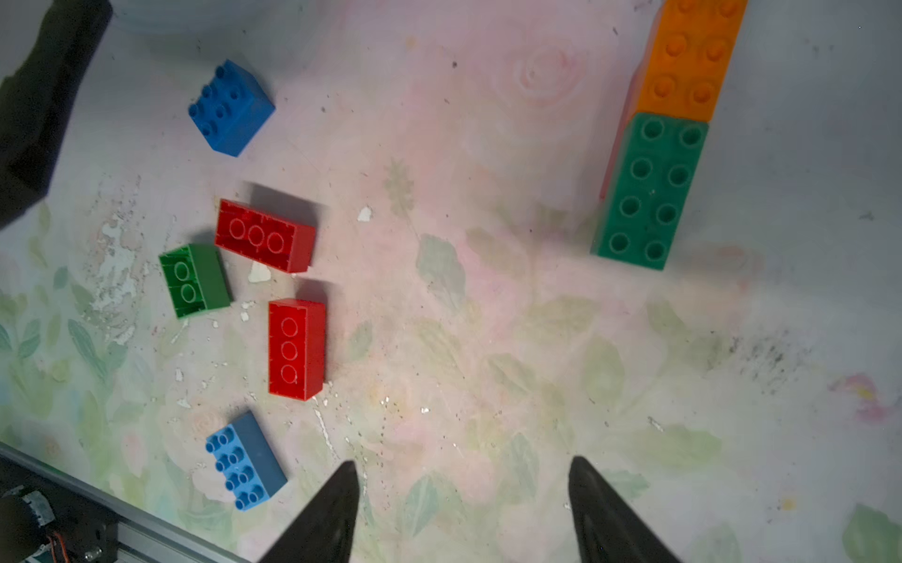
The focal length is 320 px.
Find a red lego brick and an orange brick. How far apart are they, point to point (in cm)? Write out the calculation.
Red lego brick: at (268, 239), depth ≈ 22.1 cm
Orange brick: at (684, 65), depth ≈ 14.3 cm
Difference in the image plane ≈ 24.2 cm
Depth difference = 22.1 - 14.3 = 7.8 cm
Distance = √(difference in the image plane² + depth difference²) = √(24.2² + 7.8²) = 25.4 cm
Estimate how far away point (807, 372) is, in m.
0.178
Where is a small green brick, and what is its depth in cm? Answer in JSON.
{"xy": [192, 268], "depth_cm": 24.2}
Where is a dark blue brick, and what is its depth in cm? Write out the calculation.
Location: (229, 112)
Edge pixels: (205, 138), (254, 78)
Apparent size = √((254 - 205)² + (138 - 78)²) = 77 px
True size ≈ 5.3 cm
Depth = focal length · true size / apparent size = 320 · 5.3 / 77 = 22.0 cm
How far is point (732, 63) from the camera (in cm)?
17.2
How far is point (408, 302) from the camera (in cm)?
22.7
